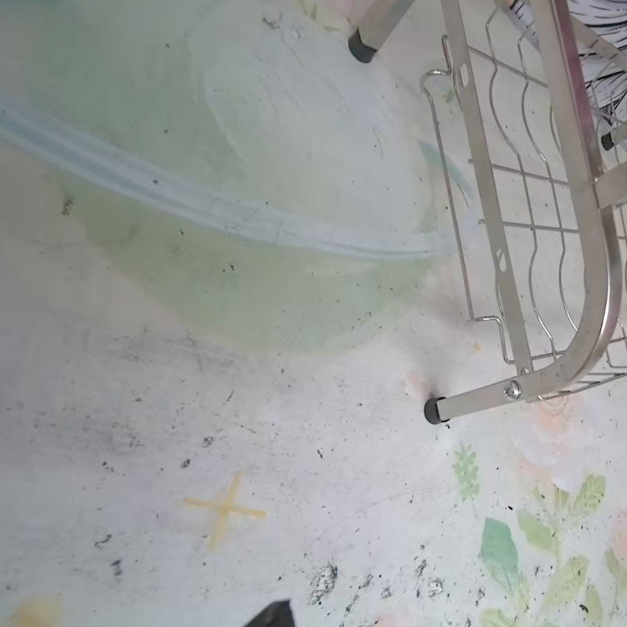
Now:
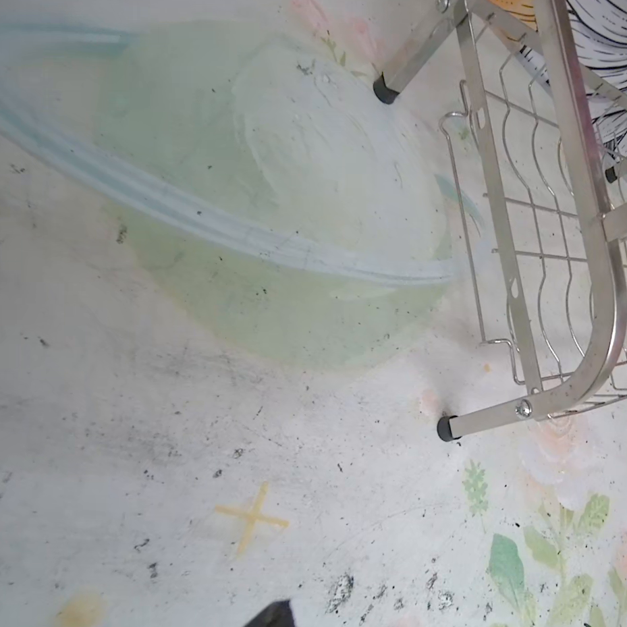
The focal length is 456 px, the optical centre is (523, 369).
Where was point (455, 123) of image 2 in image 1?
[438, 83]
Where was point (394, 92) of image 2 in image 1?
[371, 49]
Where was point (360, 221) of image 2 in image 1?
[336, 190]
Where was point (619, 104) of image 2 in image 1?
[616, 64]
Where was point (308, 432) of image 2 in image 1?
[284, 417]
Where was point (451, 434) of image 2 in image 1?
[439, 416]
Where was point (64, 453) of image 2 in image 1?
[10, 446]
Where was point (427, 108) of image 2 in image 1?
[408, 67]
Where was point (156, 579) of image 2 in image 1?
[121, 577]
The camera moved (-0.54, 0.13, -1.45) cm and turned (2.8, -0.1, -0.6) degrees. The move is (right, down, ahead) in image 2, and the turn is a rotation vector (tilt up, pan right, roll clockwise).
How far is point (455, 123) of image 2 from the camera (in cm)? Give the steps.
In image 1: (438, 83)
Lens distortion: small, but non-square pixels can throw off triangulation
Depth ~ 37.0 cm
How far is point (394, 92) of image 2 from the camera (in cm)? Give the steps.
In image 1: (371, 49)
Lens distortion: small, but non-square pixels can throw off triangulation
Depth ~ 31.9 cm
